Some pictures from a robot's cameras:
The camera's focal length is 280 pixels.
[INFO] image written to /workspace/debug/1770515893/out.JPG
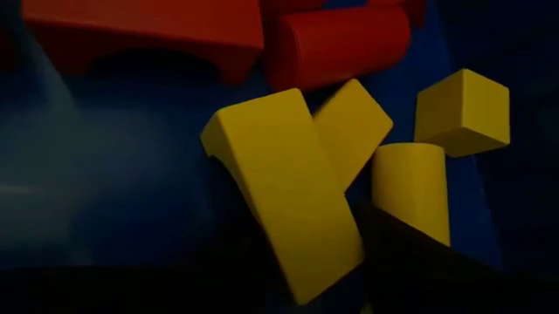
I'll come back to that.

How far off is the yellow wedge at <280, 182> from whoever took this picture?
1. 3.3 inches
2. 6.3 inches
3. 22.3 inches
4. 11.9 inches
1. 3.3 inches
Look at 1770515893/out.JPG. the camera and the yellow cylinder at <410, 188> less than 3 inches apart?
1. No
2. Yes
1. No
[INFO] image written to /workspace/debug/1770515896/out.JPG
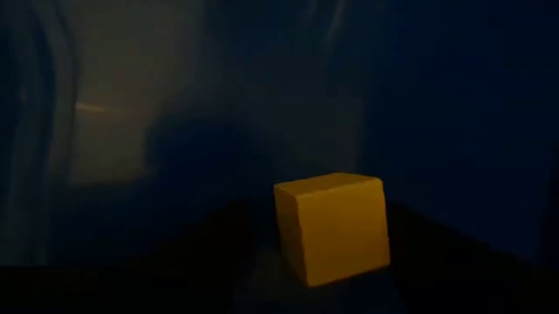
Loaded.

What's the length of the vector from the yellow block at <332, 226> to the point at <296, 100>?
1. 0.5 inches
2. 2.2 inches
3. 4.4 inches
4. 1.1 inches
2. 2.2 inches
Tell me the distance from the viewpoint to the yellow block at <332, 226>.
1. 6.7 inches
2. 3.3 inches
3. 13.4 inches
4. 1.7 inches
2. 3.3 inches
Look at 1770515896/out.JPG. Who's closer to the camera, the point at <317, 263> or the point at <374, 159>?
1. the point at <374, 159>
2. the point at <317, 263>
2. the point at <317, 263>
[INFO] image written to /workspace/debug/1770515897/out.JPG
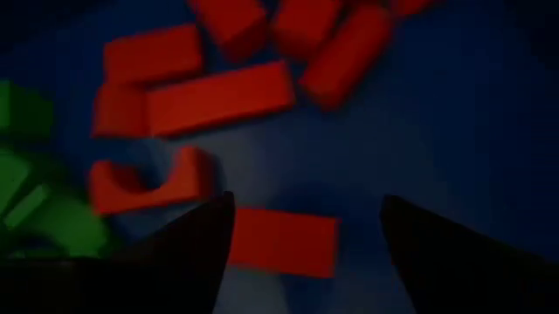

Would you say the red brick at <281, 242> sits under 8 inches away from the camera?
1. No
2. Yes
2. Yes
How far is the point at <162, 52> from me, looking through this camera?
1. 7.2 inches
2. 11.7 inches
1. 7.2 inches
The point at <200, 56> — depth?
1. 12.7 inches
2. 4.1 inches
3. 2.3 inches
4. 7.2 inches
4. 7.2 inches
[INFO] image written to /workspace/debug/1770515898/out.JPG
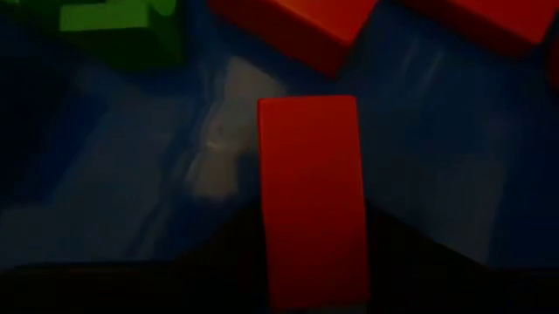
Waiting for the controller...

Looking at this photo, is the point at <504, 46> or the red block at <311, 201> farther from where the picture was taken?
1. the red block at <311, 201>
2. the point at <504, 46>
2. the point at <504, 46>
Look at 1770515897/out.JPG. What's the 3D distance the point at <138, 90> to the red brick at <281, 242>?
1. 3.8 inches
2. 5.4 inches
2. 5.4 inches
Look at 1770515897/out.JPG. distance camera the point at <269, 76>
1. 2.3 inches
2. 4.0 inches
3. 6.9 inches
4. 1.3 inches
3. 6.9 inches
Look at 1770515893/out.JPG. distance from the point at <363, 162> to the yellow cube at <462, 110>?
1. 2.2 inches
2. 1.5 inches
1. 2.2 inches
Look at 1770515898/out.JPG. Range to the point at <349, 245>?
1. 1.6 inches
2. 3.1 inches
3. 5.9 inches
2. 3.1 inches
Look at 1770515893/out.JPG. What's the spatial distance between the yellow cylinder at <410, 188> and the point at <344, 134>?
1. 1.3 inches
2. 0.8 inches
1. 1.3 inches
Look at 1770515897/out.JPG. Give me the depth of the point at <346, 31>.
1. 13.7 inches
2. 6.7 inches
2. 6.7 inches
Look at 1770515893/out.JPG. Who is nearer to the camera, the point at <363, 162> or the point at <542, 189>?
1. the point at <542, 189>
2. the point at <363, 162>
2. the point at <363, 162>
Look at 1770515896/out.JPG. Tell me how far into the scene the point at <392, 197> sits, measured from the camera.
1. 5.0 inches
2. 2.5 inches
1. 5.0 inches
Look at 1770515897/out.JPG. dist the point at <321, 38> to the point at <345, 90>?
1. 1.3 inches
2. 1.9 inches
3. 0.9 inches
1. 1.3 inches
